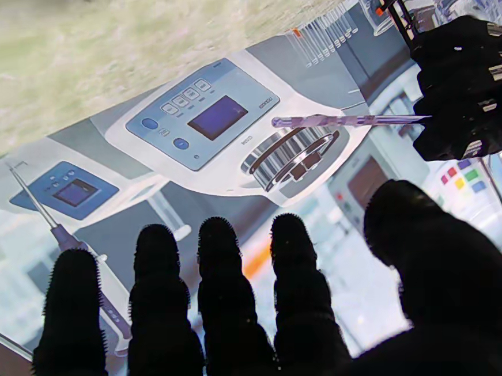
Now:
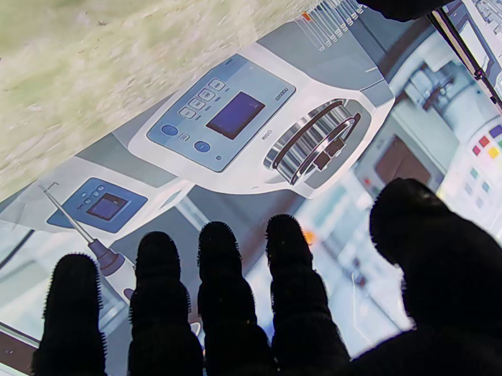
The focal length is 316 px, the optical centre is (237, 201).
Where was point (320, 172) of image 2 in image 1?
[295, 182]
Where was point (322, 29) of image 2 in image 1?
[311, 47]
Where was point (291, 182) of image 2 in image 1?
[266, 189]
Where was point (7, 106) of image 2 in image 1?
out of view
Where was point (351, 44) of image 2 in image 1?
[336, 65]
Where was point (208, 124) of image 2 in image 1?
[189, 123]
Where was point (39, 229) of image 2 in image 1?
[0, 208]
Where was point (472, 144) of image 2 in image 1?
[441, 173]
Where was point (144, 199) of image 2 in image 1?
[116, 189]
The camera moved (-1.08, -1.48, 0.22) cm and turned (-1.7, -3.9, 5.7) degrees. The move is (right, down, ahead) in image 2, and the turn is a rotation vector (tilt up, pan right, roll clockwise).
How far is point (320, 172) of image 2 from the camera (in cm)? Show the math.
In image 1: (295, 182)
Lens distortion: small
Without the rotation = (295, 182) rotated by (1.7, 3.9, -5.7) degrees = (315, 165)
Shift in y = 165 - 172 = -7 px, too small to triangulate
Depth ≈ 73.9 cm
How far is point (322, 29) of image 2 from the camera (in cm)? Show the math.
In image 1: (311, 47)
Lens distortion: small
Without the rotation = (311, 47) rotated by (1.7, 3.9, -5.7) degrees = (319, 25)
Shift in y = 25 - 29 = -4 px, too small to triangulate
Depth ≈ 88.4 cm
